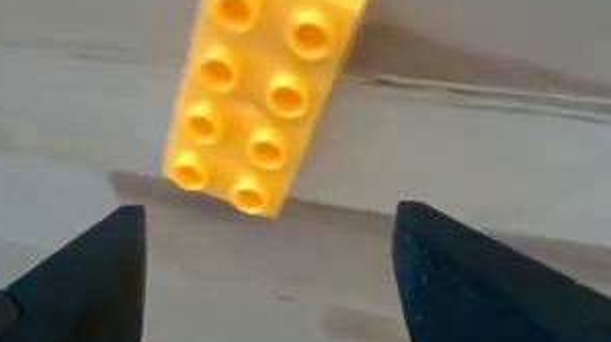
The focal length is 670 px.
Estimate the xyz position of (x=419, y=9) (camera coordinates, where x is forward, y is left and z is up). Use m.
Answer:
(0.155, -0.026, 0.037)

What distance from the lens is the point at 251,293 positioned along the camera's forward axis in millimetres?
232

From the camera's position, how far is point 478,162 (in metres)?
0.180

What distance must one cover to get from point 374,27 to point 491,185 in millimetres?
55

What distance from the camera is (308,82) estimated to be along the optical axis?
144 mm

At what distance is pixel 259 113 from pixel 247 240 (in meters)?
0.074

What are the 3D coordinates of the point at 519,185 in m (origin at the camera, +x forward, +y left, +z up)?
(0.182, -0.054, -0.003)

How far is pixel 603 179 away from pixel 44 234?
0.180 meters

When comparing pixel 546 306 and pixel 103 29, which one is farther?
pixel 103 29

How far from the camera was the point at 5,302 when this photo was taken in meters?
0.069

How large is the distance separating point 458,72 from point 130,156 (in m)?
0.100

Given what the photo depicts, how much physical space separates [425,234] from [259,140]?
0.066 meters

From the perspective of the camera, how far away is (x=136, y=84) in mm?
184

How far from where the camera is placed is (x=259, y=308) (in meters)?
0.236

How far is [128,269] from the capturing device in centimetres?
8.7

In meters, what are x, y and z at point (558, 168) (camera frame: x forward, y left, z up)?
(0.176, -0.062, 0.001)

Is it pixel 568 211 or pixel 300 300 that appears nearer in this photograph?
pixel 568 211

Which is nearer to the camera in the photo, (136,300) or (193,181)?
(136,300)

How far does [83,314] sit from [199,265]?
0.162 m

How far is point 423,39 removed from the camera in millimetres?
160

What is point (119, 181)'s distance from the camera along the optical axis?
210 mm

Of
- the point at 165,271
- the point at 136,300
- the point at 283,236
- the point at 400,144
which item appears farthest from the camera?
the point at 165,271

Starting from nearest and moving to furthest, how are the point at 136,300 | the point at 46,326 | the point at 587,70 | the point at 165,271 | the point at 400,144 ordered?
the point at 46,326 → the point at 136,300 → the point at 587,70 → the point at 400,144 → the point at 165,271
